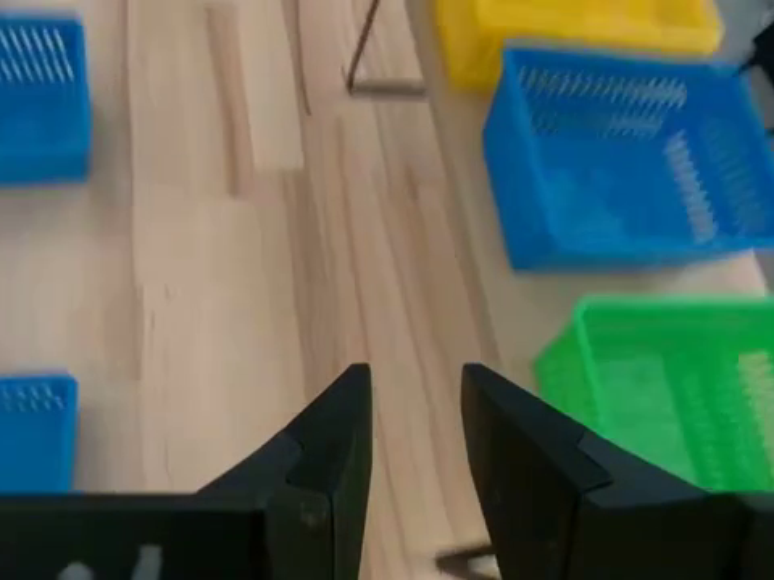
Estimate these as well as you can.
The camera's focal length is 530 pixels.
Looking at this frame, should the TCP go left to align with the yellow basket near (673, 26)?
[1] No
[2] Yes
1
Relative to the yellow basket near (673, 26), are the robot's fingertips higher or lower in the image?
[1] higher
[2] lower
2
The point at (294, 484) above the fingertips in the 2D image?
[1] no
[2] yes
1
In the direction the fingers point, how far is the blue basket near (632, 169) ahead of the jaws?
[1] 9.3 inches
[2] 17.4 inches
1
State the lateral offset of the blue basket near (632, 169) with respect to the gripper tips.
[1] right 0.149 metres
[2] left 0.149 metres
1
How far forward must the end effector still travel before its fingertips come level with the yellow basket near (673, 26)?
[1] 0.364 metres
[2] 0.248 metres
2
